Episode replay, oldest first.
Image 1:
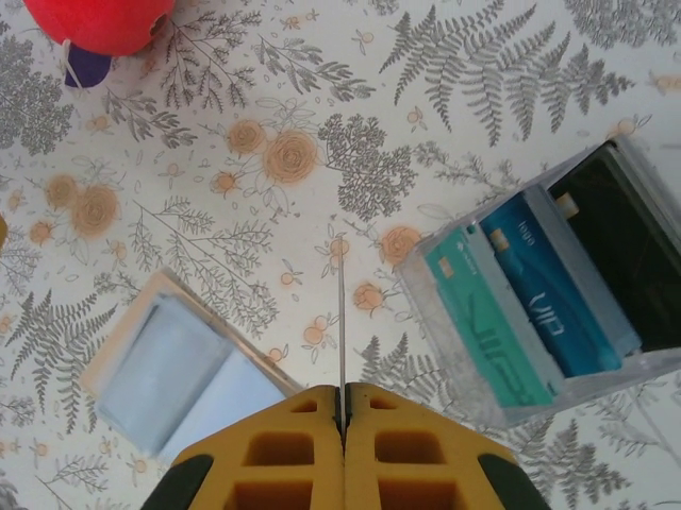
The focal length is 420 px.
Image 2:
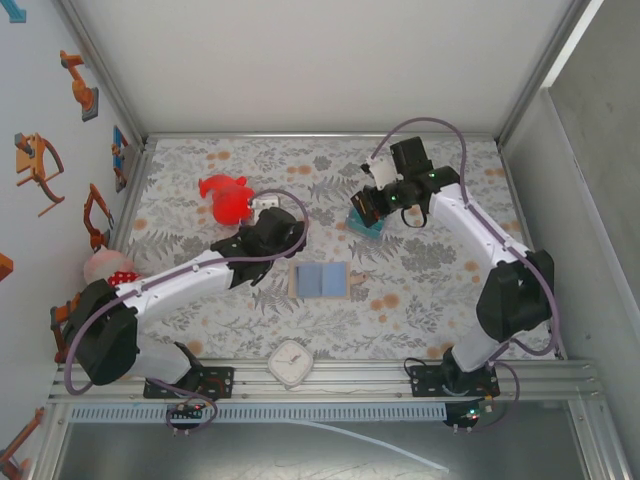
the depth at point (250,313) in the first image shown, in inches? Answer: 11.5 inches
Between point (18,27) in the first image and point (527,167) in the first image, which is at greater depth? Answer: point (18,27) in the first image
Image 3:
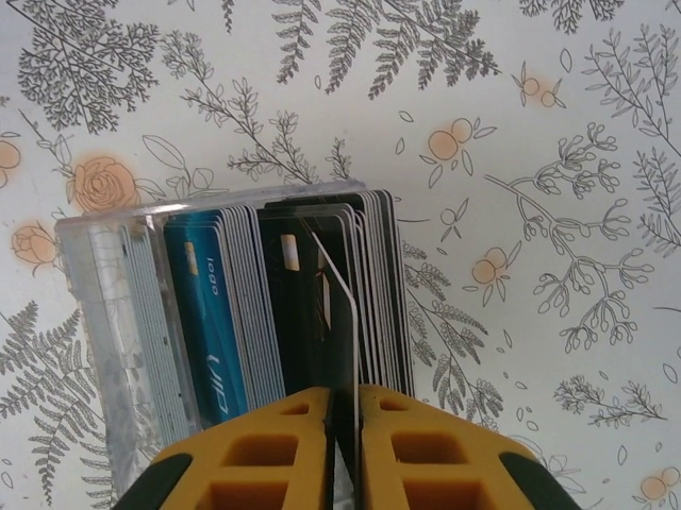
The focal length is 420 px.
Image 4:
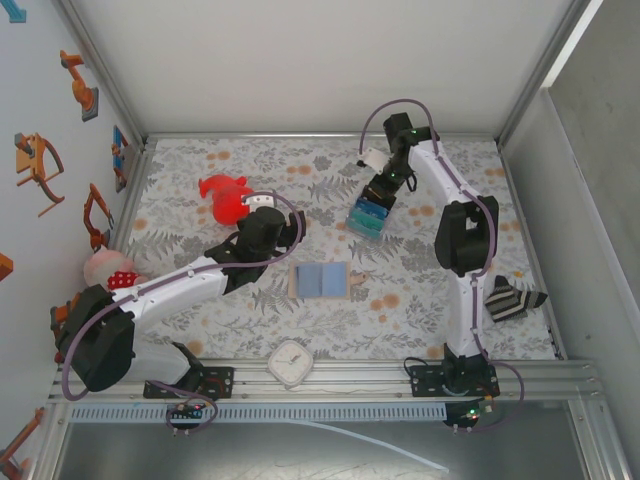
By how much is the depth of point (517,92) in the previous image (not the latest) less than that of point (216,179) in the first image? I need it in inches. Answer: 5.7 inches
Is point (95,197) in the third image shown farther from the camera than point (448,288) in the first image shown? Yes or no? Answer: no
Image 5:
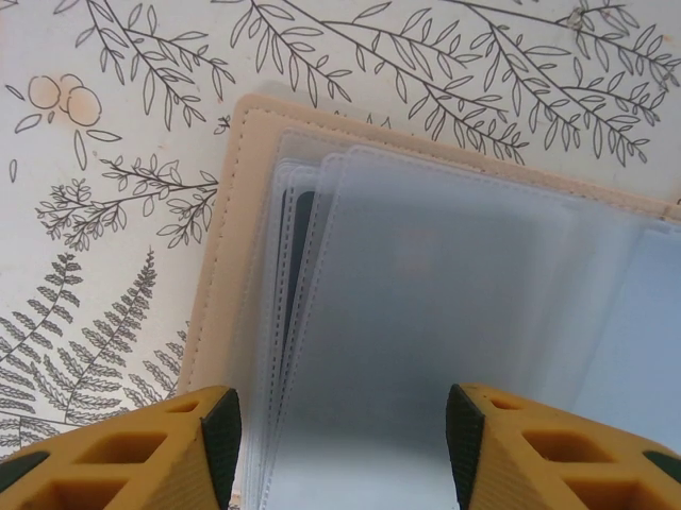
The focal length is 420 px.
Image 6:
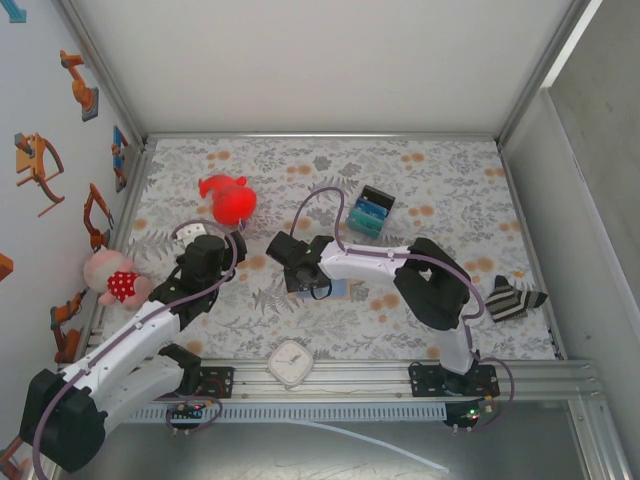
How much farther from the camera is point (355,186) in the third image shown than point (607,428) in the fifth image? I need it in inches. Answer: 4.2 inches
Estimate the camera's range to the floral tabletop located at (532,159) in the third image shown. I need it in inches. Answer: 7.0 inches
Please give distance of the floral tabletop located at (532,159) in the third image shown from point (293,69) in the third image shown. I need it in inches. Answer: 4.2 inches
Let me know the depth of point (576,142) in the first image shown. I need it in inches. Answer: 10.1 inches
